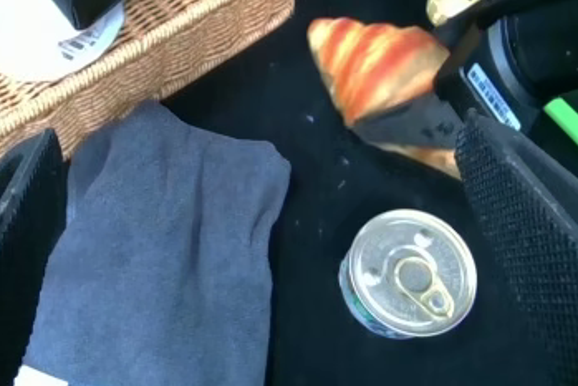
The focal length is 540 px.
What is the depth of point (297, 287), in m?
0.31
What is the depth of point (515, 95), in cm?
25.4
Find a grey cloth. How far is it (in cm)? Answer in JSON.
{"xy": [151, 327], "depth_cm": 28.0}
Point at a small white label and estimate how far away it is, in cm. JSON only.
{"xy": [486, 90], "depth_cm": 25.2}
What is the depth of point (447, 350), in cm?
29.5
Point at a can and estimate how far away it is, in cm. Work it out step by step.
Position in the image: (409, 272)
Edge pixels: (400, 211), (414, 336)
Size in pixels = √((414 − 400)² + (336 − 211)²) = 126 px
True size ≈ 6.5 cm
Distance from the camera = focal length × true size / size in pixels = 540 × 6.5 / 126 = 27.9 cm
